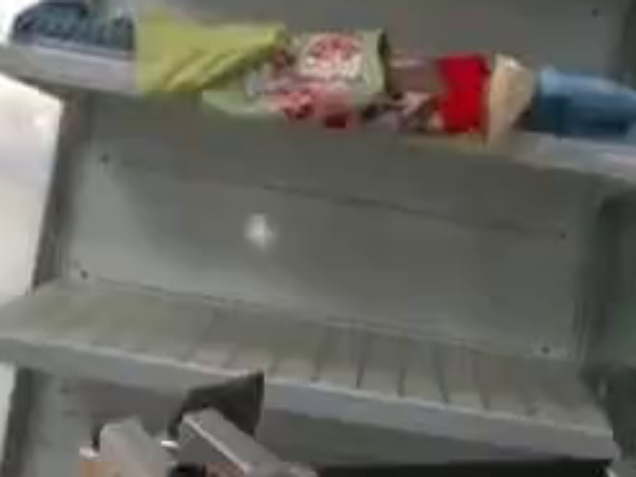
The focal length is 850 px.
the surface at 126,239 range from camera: 5 ft
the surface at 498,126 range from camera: 3 ft
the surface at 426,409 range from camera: 4 ft
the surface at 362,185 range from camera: 5 ft
